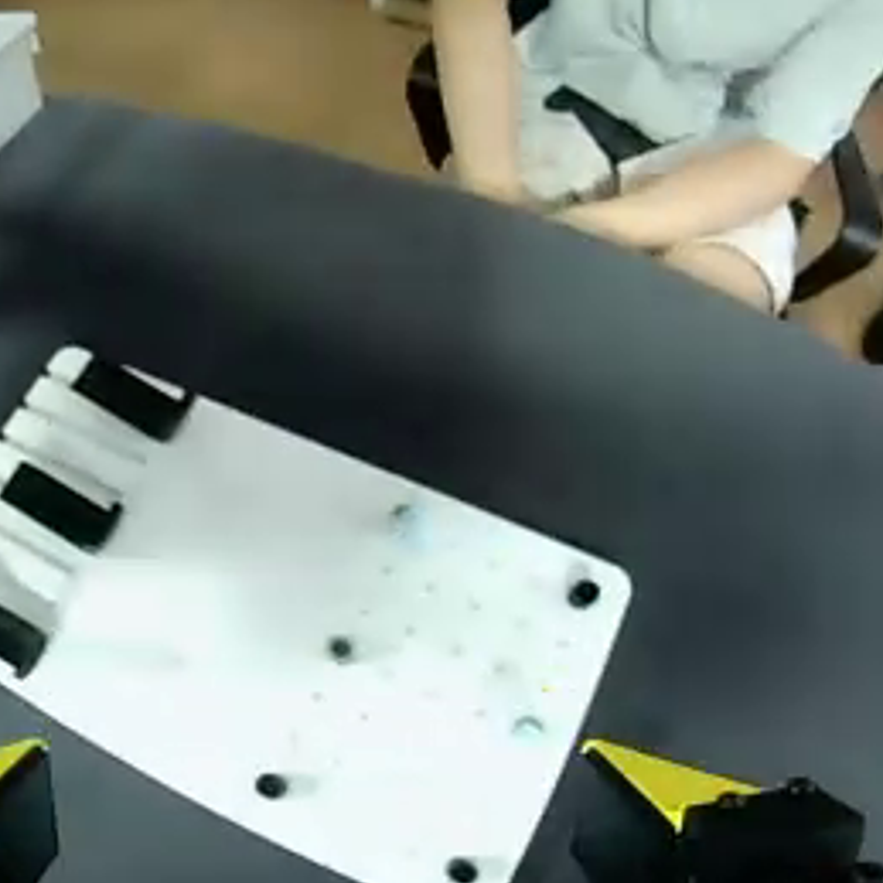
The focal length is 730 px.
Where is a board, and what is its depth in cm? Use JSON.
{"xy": [281, 611], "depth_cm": 29.1}
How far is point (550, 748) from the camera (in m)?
0.265
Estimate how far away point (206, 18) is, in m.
1.685
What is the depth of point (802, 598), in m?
0.286
